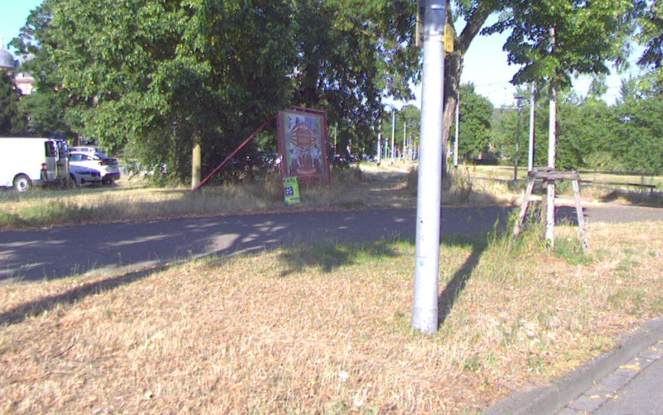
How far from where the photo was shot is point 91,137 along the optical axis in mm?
16112

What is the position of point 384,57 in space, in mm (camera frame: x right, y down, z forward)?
(1848, -5073, 23576)

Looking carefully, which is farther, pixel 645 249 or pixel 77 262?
pixel 645 249

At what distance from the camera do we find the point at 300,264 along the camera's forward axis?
825cm

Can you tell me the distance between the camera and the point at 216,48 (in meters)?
14.6

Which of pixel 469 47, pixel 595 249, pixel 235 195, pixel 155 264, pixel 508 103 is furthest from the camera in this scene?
pixel 508 103

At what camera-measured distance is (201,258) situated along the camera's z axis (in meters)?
8.13

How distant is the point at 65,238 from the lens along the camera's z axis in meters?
9.64

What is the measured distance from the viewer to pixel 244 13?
13.8 meters

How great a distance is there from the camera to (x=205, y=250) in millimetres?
8920

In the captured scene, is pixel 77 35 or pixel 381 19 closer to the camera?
pixel 77 35

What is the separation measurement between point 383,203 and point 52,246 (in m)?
9.64

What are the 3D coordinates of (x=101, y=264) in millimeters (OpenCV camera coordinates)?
(-2706, 633, 7818)

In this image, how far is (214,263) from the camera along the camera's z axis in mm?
8024

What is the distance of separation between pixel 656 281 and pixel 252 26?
9.98 meters

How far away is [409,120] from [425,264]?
20.8 metres

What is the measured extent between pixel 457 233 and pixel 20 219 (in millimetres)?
7303

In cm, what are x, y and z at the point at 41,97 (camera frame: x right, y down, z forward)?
(-2849, -1029, 6423)

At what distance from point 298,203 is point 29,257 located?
817cm

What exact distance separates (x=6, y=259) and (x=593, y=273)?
6.97 meters

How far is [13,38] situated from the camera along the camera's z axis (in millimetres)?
66114

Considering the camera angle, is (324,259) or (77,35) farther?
(77,35)

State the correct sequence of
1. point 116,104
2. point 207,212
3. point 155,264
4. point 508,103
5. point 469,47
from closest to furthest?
point 155,264 < point 207,212 < point 116,104 < point 469,47 < point 508,103
